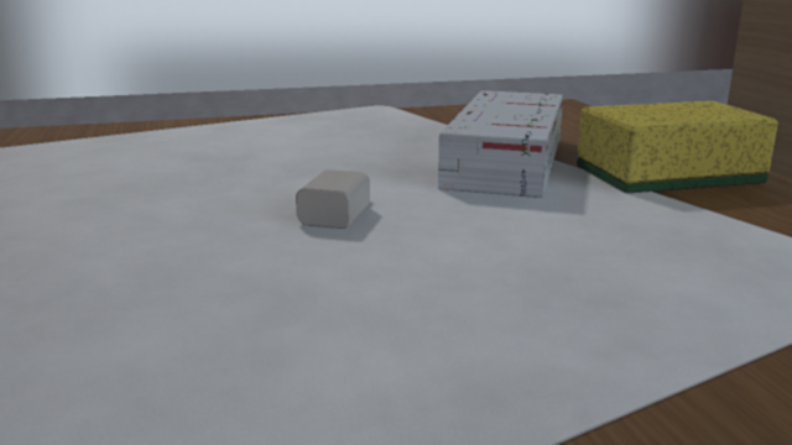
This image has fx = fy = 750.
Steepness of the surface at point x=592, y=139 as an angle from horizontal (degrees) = 90
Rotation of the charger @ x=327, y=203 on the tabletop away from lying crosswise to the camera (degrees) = 76
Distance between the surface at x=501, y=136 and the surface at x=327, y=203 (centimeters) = 11.6
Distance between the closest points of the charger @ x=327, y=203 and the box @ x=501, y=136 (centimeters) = 4.6
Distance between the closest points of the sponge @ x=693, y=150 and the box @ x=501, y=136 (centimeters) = 1.6
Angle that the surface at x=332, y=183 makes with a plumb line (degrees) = 90
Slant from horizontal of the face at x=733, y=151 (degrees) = 90
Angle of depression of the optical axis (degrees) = 20
